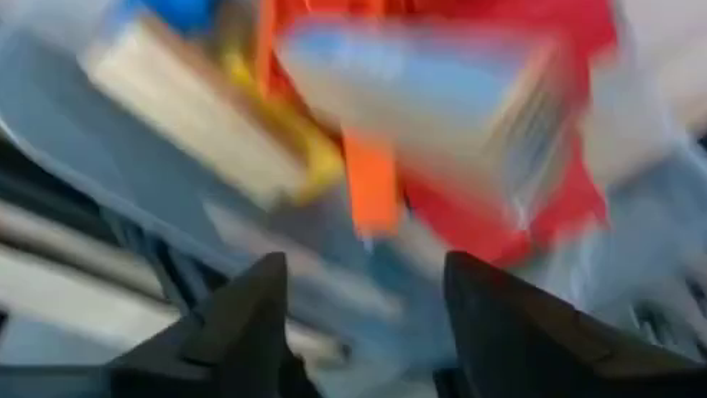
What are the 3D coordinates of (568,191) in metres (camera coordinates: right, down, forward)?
(0.086, -0.003, 0.192)

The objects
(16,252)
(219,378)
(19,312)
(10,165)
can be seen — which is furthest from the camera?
(19,312)

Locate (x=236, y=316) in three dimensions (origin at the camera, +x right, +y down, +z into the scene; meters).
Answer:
(-0.018, 0.018, 0.072)

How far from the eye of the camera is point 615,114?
23.0cm

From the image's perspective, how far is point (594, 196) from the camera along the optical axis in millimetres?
195

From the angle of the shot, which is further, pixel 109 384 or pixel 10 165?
pixel 10 165

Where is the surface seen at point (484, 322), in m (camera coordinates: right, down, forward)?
(0.024, 0.023, 0.087)

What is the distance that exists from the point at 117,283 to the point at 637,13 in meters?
0.31

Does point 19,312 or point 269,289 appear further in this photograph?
point 19,312

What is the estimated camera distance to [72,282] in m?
0.28

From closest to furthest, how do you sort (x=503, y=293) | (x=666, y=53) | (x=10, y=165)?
(x=503, y=293) → (x=10, y=165) → (x=666, y=53)

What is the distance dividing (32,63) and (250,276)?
0.471 feet

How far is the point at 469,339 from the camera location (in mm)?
94

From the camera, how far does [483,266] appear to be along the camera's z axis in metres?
0.10

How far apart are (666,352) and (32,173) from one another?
22.6cm

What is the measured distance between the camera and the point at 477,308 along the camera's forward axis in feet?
0.29

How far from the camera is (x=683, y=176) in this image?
10.49 inches

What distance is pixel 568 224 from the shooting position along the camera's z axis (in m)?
0.20

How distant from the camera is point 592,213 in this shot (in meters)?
0.20

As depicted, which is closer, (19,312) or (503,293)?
(503,293)

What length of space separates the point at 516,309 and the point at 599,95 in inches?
7.06

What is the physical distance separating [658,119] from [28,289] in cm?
37.2
